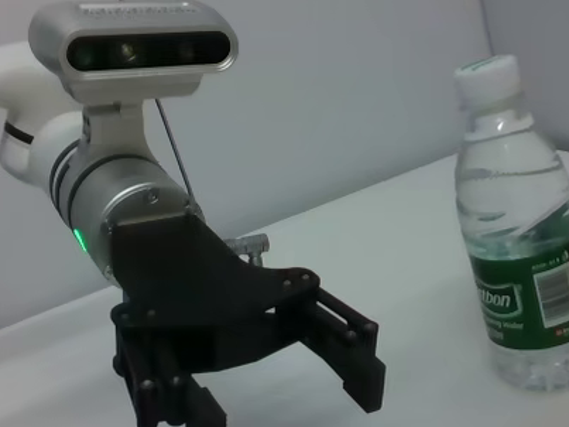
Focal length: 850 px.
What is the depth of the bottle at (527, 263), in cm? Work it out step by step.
Real size ≈ 18.2 cm
Opposite edges: (484, 62), (555, 389)
Apparent size = sqrt((555 - 484)^2 + (389 - 62)^2) = 335 px
Distance = focal length * real size / apparent size = 850 * 18.2 / 335 = 46.2 cm
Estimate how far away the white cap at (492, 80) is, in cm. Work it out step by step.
Real size ≈ 3.1 cm
Opposite edges: (457, 91), (518, 73)
Apparent size = sqrt((518 - 457)^2 + (91 - 73)^2) = 64 px
Distance = focal length * real size / apparent size = 850 * 3.1 / 64 = 41.2 cm
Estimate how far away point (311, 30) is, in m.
0.881
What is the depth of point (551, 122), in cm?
88.3
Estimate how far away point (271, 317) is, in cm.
39.7
